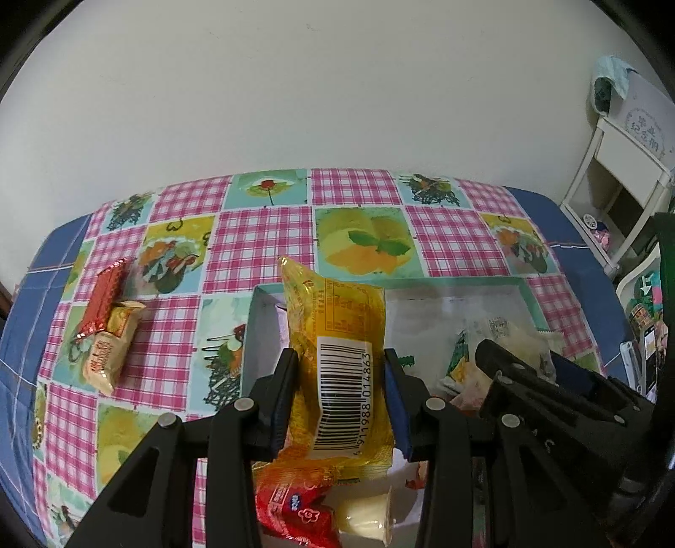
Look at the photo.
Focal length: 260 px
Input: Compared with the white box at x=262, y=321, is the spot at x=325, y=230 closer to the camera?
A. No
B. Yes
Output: A. No
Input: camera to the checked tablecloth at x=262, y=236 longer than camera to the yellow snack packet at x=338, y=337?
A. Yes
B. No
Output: A. Yes
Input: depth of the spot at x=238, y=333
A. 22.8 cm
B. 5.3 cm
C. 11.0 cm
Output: A. 22.8 cm
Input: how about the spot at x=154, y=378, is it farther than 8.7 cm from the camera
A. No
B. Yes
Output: B. Yes
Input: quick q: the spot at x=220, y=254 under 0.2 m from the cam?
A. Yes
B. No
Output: B. No
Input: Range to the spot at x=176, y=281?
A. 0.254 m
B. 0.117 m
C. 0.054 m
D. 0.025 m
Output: A. 0.254 m
